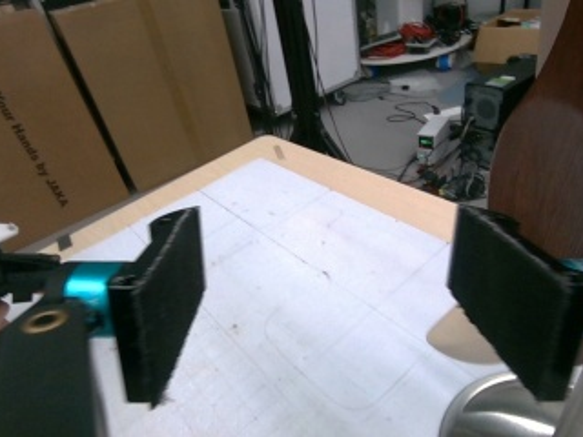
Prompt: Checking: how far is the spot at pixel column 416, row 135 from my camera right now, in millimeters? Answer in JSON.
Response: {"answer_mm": 2104}

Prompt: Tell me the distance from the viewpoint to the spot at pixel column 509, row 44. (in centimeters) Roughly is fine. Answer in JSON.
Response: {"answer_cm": 239}

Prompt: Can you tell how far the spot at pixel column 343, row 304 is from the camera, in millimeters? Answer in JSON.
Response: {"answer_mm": 421}

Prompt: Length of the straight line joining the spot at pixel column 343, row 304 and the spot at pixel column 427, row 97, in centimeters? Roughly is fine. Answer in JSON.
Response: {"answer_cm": 234}

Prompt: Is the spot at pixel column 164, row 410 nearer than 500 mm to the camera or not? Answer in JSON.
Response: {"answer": true}

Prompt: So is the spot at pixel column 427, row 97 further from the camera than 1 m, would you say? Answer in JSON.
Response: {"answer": true}

